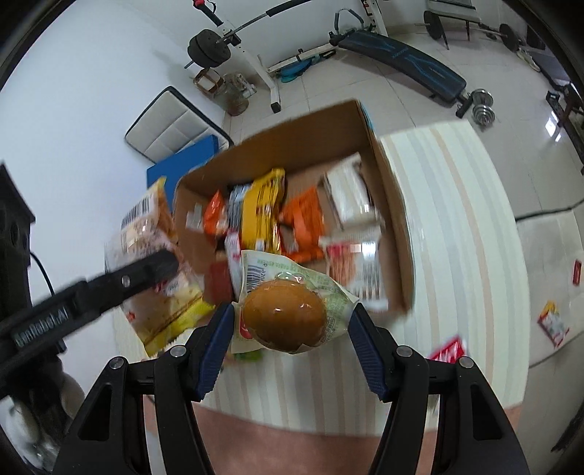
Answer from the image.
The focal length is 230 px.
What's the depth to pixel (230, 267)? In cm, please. 33.4 centimetres
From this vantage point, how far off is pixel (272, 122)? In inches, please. 56.4 inches
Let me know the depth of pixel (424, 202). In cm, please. 26.3 centimetres
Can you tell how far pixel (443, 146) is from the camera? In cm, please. 25.7 centimetres
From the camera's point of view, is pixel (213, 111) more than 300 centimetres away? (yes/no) No
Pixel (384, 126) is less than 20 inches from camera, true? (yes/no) No
